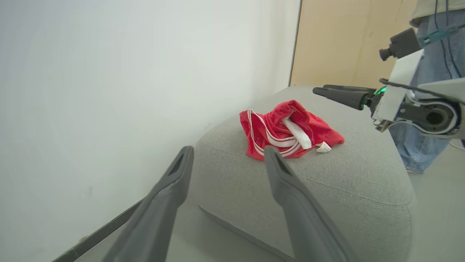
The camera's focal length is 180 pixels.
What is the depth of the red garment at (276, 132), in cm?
44.9
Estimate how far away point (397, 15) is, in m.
1.265
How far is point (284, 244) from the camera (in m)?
0.439
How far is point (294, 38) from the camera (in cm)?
174.8
